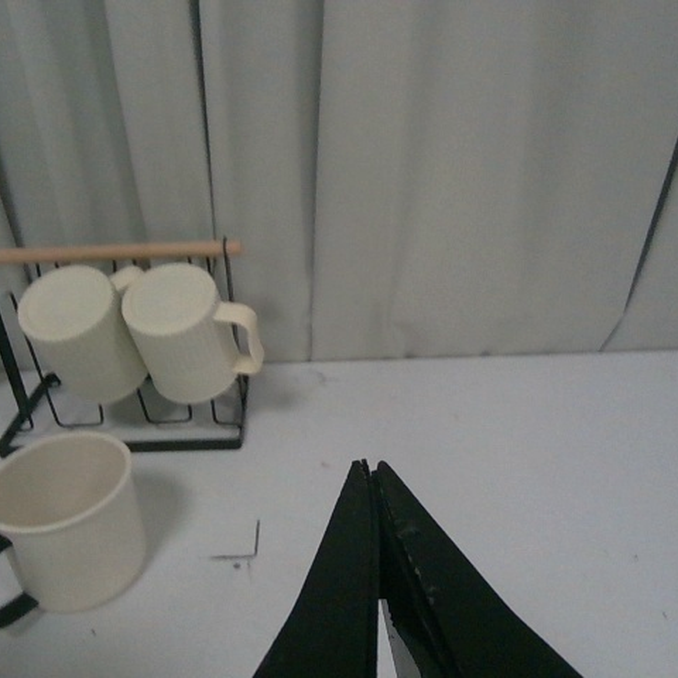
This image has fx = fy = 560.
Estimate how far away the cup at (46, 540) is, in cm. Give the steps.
Real size ~ 11.1 cm
Endpoints: (26, 448), (62, 612)
Size in pixels = sqrt((62 - 26)**2 + (612 - 448)**2) = 168 px
Distance from the camera = focal length * real size / size in pixels = 560 * 11.1 / 168 = 37.0 cm
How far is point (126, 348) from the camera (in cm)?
45.2
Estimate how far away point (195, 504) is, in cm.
45.9
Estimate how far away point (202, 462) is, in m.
0.50
